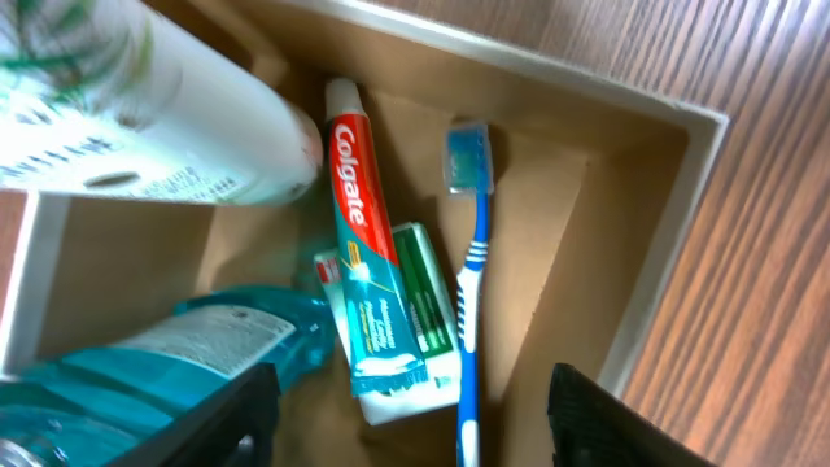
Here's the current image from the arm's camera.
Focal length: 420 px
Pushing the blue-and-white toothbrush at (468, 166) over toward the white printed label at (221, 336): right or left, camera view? left
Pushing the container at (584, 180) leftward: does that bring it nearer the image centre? yes
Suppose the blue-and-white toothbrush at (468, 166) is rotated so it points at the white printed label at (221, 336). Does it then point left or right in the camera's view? left
